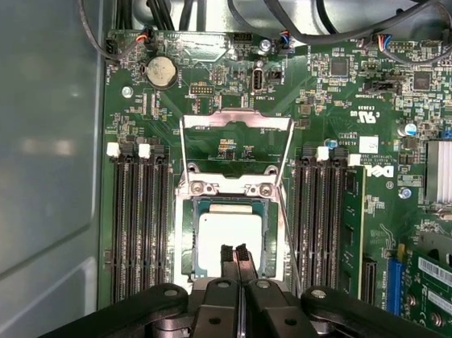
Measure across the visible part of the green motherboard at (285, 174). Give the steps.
Physical size ≈ 22.6 cm
Endpoints: (103, 167), (426, 180)
Size in the image = sqrt((426 - 103)^2 + (180 - 167)^2) = 323 px
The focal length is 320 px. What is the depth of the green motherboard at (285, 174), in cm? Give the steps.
Distance from the camera = focal length * physical size / size in the image = 320 * 22.6 / 323 = 22.4 cm
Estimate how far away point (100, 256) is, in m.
0.222
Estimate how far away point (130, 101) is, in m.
0.223
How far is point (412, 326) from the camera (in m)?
0.085
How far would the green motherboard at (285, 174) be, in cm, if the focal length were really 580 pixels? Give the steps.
Distance from the camera = focal length * physical size / size in the image = 580 * 22.6 / 323 = 40.6 cm
